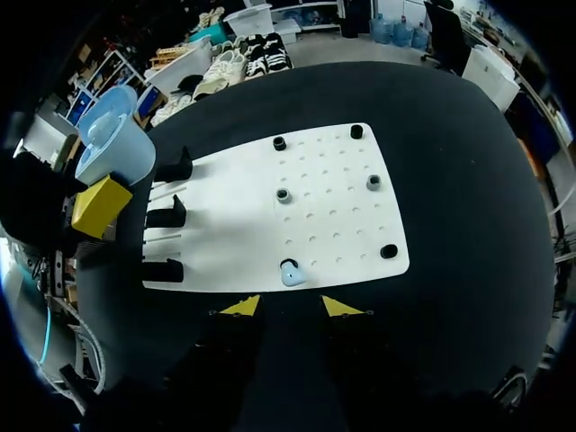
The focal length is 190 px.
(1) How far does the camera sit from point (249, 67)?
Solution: roughly 57.1 cm
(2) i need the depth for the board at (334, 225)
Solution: roughly 15.4 cm
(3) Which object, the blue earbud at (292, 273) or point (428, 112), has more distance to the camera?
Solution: point (428, 112)
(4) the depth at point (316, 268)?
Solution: roughly 14.8 cm
